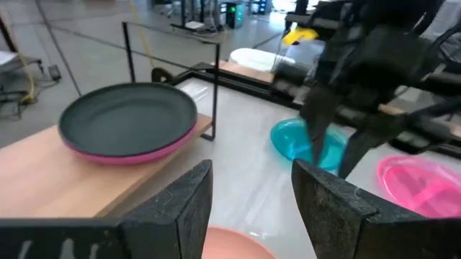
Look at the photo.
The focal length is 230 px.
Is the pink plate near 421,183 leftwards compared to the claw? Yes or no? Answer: No
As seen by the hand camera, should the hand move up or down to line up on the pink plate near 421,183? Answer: Nudge it down.
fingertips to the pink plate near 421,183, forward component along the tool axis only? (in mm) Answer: That'd be 244 mm.
